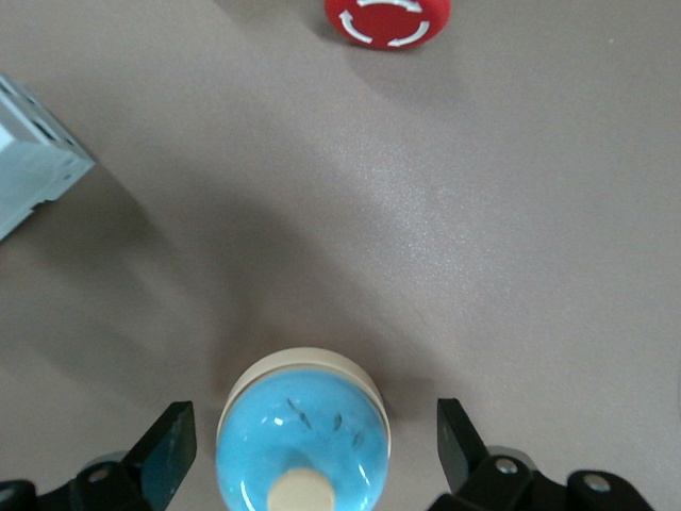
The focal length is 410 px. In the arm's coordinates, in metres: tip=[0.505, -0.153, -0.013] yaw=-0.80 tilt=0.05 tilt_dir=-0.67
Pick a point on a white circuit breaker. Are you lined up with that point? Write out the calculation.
White circuit breaker: pixel (44, 160)
Spot straight below the gripper: (315, 407)
Offset right in the image ≈ -0.078 m
Offset up in the image ≈ 0.093 m
Image right, in the arm's axes = (cos(yaw), sin(yaw)) = (cos(-0.80), sin(-0.80)) = (0.697, -0.717)
Image up, in the arm's axes = (-sin(yaw), cos(yaw)) = (0.717, 0.697)
Move = offset right × image right + offset up × image up = -0.078 × (0.697, -0.717) + 0.093 × (0.717, 0.697) = (0.012, 0.121) m
Target = tip + move = (0.505, -0.153) + (0.012, 0.121) = (0.517, -0.032) m
Distance to move = √(0.012² + 0.121²) = 0.122 m
Lined up (within 0.02 m)? 0.122 ≥ 0.02, so no
